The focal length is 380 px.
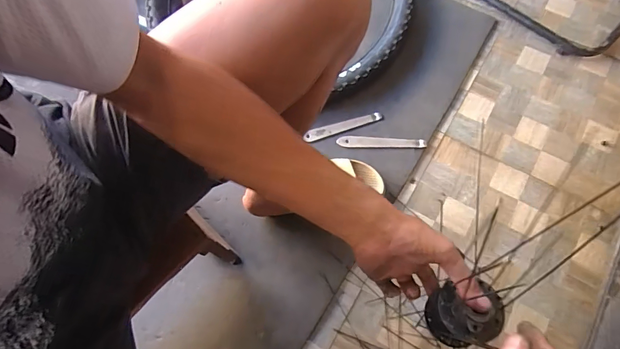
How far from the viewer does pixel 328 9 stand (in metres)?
0.363

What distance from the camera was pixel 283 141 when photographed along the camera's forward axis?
35.4cm

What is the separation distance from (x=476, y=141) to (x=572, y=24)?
0.451 metres

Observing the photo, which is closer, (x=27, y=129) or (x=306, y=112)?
(x=27, y=129)

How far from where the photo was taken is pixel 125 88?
321 mm

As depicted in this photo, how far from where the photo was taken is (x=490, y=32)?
101.2cm

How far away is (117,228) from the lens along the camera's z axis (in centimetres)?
46.0

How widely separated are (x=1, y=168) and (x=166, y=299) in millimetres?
599

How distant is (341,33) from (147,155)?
285 mm

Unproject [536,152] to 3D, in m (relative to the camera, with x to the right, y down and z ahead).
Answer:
(0.517, -0.050, 0.876)

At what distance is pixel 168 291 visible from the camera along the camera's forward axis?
77.1 cm

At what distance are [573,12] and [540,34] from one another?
12.1cm

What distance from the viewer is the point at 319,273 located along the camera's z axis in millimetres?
783

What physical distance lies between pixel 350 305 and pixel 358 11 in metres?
0.569

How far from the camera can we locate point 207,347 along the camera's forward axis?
736mm

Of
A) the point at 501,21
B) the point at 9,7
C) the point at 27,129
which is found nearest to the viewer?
the point at 9,7

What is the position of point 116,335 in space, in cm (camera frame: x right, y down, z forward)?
(-21.9, 18.2, 43.4)

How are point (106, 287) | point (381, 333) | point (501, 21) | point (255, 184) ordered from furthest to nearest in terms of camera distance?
point (501, 21) → point (381, 333) → point (106, 287) → point (255, 184)

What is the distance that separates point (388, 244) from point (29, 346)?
0.305 m

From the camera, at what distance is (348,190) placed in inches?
14.92

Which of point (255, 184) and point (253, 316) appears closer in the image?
point (255, 184)

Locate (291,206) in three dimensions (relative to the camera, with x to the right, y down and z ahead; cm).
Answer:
(-1.9, 3.2, 38.4)

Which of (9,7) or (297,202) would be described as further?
(297,202)
